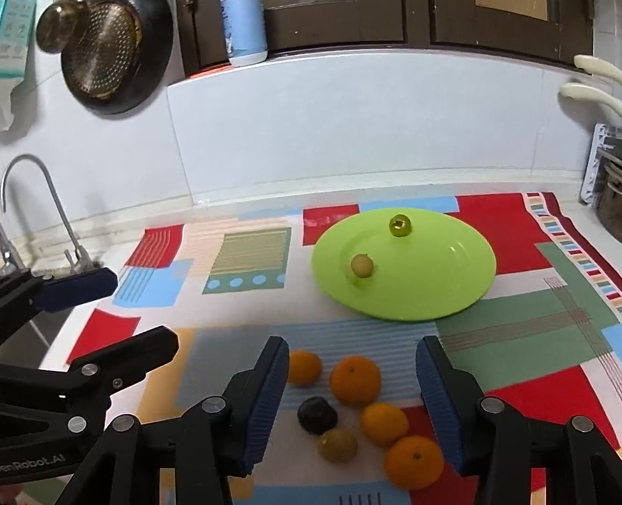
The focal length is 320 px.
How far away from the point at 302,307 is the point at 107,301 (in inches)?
11.09

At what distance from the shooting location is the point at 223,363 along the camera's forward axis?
0.972 ft

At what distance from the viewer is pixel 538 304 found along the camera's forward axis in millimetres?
287

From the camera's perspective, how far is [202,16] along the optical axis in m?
0.398

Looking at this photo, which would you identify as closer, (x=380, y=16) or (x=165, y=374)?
(x=165, y=374)

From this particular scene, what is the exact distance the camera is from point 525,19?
0.351 m

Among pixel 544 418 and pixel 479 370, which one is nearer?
pixel 544 418

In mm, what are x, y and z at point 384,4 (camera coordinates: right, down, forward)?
(100, -390, 382)

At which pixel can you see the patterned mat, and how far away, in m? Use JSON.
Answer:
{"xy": [582, 342], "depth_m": 0.230}

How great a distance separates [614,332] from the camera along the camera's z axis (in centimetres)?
22.5

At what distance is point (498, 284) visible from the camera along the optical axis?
12.81 inches

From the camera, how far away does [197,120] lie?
44.2cm

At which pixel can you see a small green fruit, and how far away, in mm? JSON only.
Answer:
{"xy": [336, 444], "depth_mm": 193}

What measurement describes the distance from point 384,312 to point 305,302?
9.4 cm

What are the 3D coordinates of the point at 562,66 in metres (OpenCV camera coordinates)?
(0.454, -0.359, 0.382)

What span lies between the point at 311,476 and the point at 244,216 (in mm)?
395

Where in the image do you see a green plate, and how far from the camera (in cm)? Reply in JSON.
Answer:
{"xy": [431, 295], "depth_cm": 32.1}

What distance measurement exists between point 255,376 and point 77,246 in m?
0.552

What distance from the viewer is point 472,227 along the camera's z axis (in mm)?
424

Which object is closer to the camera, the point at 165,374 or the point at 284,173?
the point at 165,374
